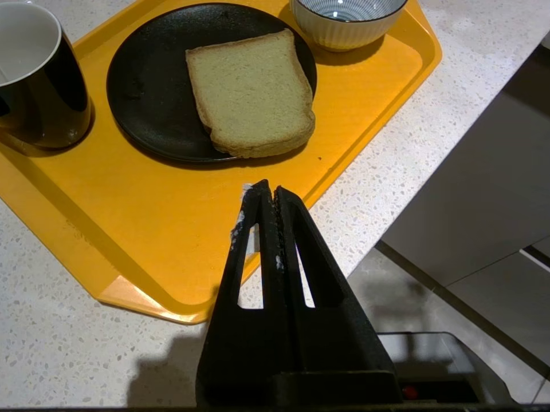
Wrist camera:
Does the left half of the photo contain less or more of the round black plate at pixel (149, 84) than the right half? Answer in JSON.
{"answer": "more"}
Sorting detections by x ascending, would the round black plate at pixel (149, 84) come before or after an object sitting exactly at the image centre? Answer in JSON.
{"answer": "before"}
